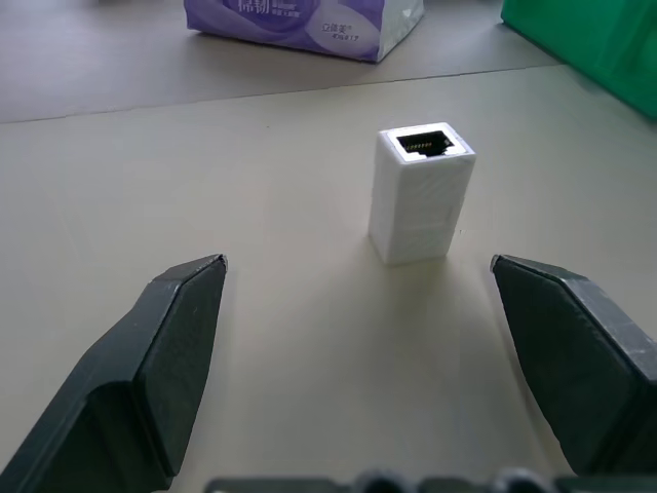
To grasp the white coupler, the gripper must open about 2.5 centimetres.
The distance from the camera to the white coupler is 10.2 centimetres.
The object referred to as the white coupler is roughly 3.9 centimetres long.
